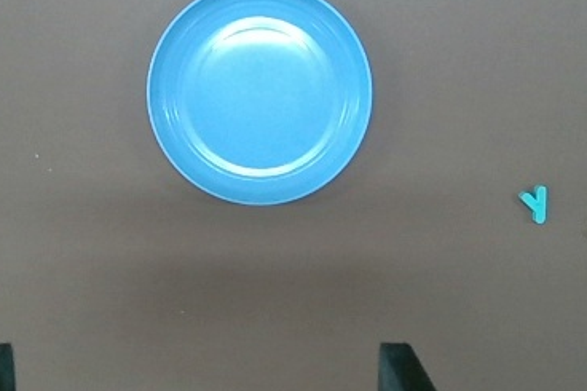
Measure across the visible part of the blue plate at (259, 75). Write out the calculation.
True size ≈ 19.6 cm
Edges: (147, 92), (370, 92)
Apparent size = 370 - 147 = 223 px
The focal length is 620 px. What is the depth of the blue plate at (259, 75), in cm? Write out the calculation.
Depth = focal length * true size / apparent size = 620 * 19.6 / 223 = 54.5 cm
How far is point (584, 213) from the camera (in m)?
0.57
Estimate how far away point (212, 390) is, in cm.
59.7
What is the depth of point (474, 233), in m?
0.57
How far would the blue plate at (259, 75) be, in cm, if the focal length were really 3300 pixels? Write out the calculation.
Depth = focal length * true size / apparent size = 3300 * 19.6 / 223 = 290.0 cm
